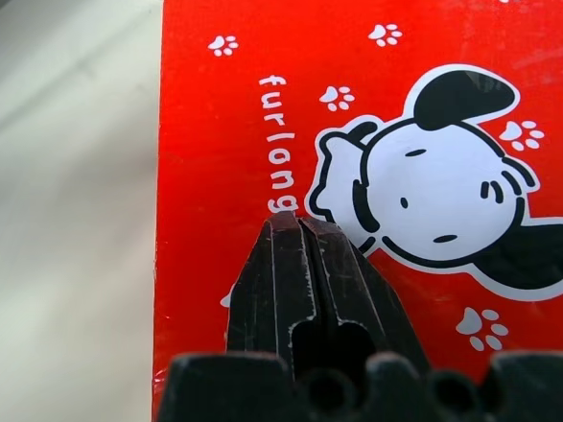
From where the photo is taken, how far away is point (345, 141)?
0.124 meters

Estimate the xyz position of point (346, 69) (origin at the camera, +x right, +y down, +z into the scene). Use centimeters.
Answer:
(2.3, -5.0, 13.5)

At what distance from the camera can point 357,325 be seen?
61 millimetres

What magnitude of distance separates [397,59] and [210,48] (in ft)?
0.230

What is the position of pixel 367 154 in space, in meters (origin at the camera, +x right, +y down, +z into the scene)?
(0.027, -0.018, 0.120)

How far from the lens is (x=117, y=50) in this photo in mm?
260

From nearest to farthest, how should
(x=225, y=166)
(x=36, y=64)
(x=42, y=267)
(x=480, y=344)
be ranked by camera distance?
(x=480, y=344) < (x=225, y=166) < (x=42, y=267) < (x=36, y=64)

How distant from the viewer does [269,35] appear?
0.473 feet

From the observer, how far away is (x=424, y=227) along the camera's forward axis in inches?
4.21

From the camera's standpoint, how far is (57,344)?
17.5 centimetres

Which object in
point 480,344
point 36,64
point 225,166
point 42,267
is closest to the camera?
point 480,344

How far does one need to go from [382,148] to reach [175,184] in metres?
0.068

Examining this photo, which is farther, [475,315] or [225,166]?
[225,166]

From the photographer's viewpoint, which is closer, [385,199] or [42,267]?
[385,199]

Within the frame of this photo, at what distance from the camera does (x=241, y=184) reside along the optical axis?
4.86 inches

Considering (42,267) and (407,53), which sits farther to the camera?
(42,267)

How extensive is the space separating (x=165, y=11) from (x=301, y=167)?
0.094 metres

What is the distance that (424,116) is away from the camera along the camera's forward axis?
12.2 centimetres

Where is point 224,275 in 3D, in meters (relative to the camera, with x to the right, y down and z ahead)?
(-0.017, 0.019, 0.111)

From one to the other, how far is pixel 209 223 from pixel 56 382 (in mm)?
119

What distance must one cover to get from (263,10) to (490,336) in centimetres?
13.6

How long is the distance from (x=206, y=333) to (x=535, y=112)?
11.7 cm

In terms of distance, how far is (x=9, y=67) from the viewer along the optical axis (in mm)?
265
